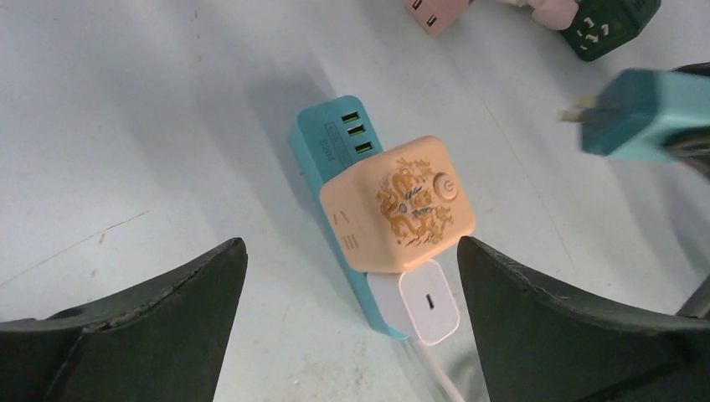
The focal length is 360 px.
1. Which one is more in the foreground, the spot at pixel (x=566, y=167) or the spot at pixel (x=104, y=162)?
spot at pixel (x=104, y=162)
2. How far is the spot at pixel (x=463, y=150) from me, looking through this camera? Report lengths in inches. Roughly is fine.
12
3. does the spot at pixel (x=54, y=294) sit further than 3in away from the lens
yes
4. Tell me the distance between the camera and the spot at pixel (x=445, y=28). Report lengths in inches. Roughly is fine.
12
